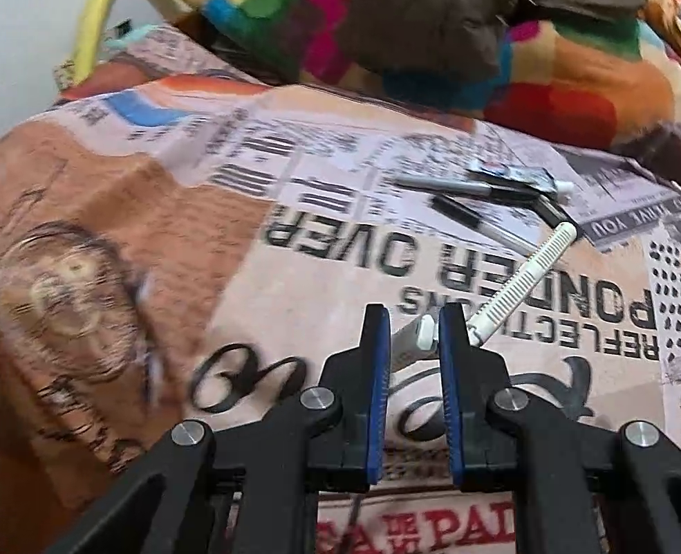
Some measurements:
- Q: distance between the colourful blanket at (554, 77) and the small tube at (520, 178)?
- Approx. 20.8 cm.
- Is distance camera to the small tube at (520, 178) smaller than 80 cm? True or false?
- True.
- Range to the pen at (478, 222)?
- Approx. 33.8 cm.
- At what distance from the camera does the colourful blanket at (554, 77) appear?
- Approx. 44.0 cm.
- Tell me if the white ribbed plastic stick at (523, 281) is beyond 40 cm from the camera. True or false?
- False.
- the depth at the black marker at (461, 187)?
- Approx. 35.3 cm.
